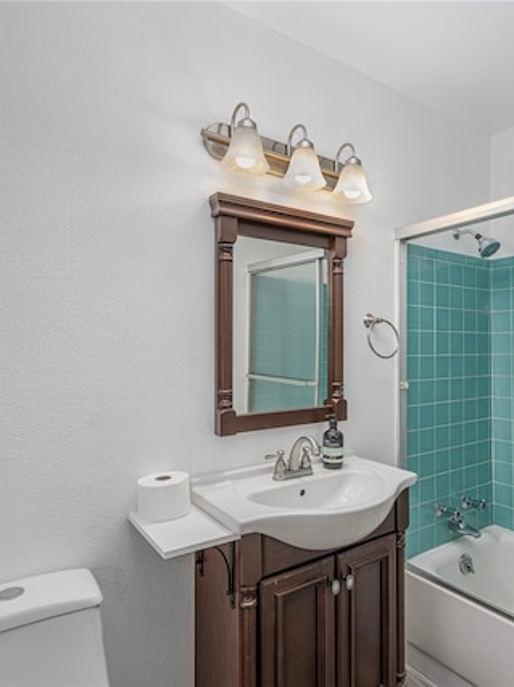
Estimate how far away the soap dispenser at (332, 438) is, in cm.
174.6
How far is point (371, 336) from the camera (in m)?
2.035
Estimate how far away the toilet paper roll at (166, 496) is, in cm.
131.3
